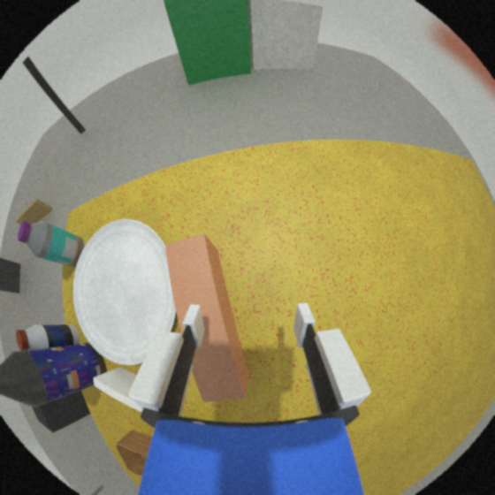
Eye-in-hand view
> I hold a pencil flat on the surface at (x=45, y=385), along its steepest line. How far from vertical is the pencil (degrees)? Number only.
0
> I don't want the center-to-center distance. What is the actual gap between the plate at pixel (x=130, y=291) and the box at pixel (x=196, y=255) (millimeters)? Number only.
14
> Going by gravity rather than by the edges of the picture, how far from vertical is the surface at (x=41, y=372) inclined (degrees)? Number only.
0
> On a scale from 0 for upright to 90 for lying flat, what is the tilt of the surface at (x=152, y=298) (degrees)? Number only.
90
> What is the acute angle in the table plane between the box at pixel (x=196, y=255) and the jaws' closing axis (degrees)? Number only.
77
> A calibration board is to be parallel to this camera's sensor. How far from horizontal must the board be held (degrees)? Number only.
15
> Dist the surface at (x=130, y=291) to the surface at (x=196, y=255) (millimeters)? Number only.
136
